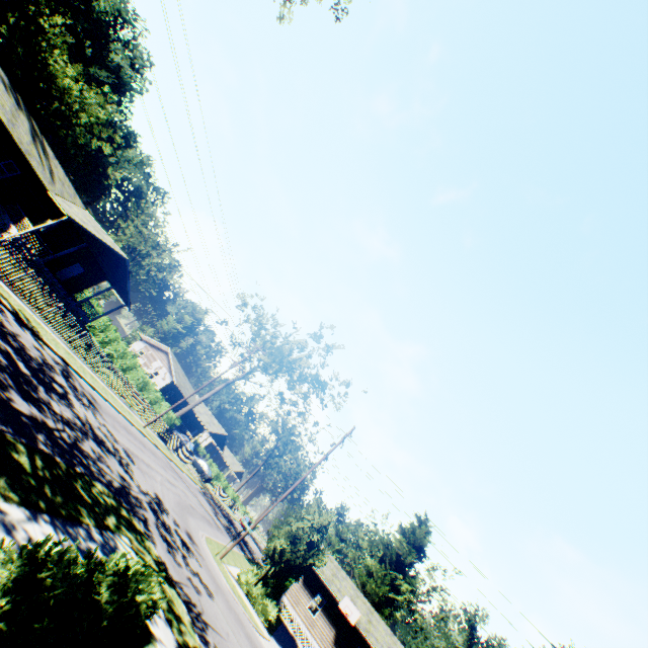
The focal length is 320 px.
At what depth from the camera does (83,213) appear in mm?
31328

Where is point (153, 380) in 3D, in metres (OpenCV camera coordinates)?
(-25.11, 8.27, 47.69)

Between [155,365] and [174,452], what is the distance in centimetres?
1841

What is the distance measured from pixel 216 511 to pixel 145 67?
85124 millimetres

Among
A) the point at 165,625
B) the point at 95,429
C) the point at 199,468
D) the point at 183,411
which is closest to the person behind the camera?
the point at 165,625

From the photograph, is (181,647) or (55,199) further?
(55,199)

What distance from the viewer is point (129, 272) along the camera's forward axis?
3069 cm

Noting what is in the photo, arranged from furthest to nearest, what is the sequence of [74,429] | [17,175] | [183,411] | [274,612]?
1. [183,411]
2. [17,175]
3. [274,612]
4. [74,429]

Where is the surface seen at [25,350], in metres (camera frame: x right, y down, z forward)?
(-11.14, 1.00, 12.10)

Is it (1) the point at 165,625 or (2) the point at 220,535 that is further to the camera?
(2) the point at 220,535

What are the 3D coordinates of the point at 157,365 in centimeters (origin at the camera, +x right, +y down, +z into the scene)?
(-2535, 624, 4931)

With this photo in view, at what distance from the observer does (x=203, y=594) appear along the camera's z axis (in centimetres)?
1245

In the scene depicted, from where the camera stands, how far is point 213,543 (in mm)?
20844

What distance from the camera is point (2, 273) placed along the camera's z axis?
15.6 m

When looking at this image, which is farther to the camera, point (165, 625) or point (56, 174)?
point (56, 174)

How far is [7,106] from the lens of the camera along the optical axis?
23781 millimetres

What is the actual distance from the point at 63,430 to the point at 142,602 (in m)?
6.61

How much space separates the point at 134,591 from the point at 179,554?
335 inches

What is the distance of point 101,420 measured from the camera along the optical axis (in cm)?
1566

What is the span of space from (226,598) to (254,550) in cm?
4124

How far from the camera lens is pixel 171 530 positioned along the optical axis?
46.8 ft

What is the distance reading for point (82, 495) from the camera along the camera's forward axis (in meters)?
8.32

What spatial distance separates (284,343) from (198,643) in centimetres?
2809
